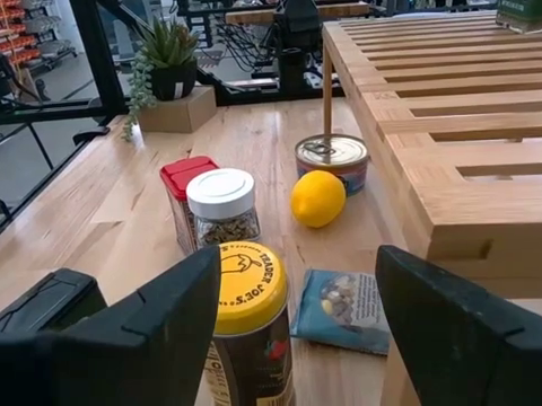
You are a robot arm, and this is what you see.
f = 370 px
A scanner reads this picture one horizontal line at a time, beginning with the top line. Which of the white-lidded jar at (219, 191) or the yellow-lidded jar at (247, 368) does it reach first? The white-lidded jar.
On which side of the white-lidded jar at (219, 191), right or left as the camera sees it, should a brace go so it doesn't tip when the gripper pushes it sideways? Left.
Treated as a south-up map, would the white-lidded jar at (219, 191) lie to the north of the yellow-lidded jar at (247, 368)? No.
